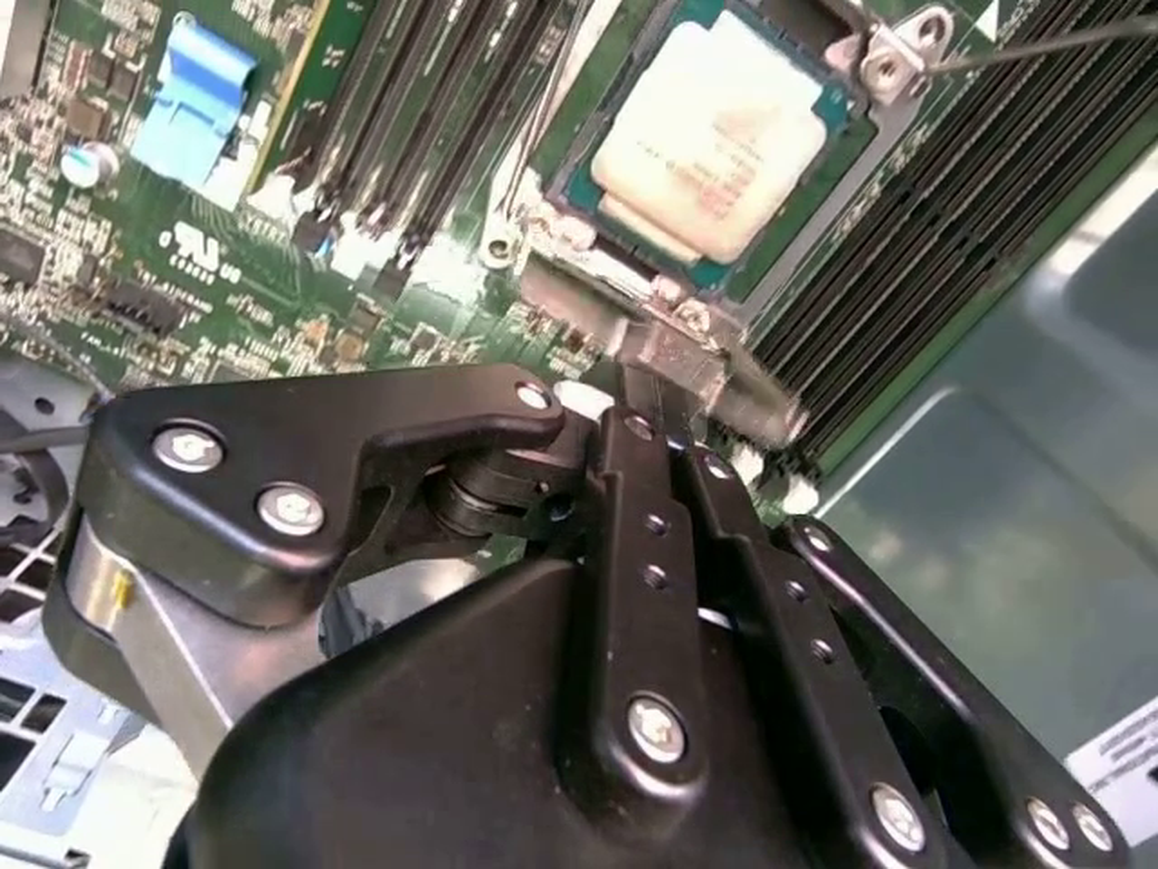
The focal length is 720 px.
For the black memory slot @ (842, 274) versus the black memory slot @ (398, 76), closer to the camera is the black memory slot @ (398, 76).
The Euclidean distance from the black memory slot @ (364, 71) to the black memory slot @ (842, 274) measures 0.124m.
